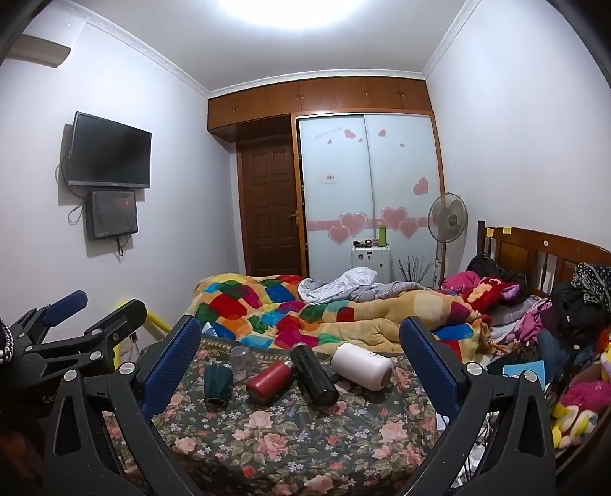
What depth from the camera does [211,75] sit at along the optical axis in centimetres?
181.1

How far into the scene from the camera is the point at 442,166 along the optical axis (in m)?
2.009

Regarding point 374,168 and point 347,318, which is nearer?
point 347,318

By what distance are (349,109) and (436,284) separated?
1956mm

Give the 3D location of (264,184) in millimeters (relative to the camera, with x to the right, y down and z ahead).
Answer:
(-443, -890, 2976)

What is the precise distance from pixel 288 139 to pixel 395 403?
3022 mm

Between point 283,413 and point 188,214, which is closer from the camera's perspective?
point 283,413

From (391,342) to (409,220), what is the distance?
1740 millimetres

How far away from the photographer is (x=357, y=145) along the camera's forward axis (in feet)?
7.066

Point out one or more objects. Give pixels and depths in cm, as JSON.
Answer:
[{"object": "floral bedspread", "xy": [290, 430], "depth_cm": 36.9}]

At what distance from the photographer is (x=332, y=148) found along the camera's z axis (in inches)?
86.99

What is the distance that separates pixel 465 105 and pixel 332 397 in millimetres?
2117

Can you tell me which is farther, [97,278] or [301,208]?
[301,208]

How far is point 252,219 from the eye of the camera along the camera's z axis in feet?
10.113

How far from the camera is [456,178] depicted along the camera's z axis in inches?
69.58

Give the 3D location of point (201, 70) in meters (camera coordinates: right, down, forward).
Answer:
(-0.944, -1.791, 1.658)

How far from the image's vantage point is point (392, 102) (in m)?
1.966

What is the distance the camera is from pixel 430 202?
2112 mm
